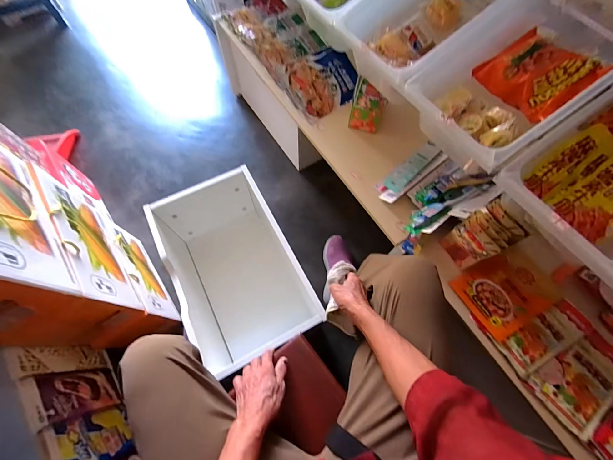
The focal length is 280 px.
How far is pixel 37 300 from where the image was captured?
41.5cm

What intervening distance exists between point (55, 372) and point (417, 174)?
0.876 m

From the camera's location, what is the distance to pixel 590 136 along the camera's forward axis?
0.436 metres

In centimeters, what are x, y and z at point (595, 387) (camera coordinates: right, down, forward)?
(56.3, 30.8, 54.3)

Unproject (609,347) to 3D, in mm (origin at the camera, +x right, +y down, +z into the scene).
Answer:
(622, 242, 572)

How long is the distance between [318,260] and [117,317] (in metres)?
0.579

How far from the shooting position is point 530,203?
385 millimetres

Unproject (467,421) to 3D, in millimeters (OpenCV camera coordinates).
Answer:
(168, 201, 291)

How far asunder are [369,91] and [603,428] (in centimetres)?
82.0

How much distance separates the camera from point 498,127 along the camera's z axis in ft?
1.424

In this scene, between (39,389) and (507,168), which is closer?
(507,168)

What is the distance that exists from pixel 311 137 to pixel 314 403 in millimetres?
622

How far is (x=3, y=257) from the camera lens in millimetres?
369

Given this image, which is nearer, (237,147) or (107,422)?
(107,422)

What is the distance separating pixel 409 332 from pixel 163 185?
980 millimetres

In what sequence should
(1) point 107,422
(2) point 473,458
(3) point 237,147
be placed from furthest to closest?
(3) point 237,147
(1) point 107,422
(2) point 473,458

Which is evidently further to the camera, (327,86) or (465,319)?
(327,86)

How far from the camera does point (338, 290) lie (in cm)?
51.9

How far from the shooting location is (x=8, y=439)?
0.392m

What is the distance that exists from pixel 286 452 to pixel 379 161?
69.1cm

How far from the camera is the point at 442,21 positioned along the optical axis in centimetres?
57.0

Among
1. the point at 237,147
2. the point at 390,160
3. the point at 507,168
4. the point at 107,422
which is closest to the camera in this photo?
the point at 507,168

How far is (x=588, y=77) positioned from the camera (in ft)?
1.472
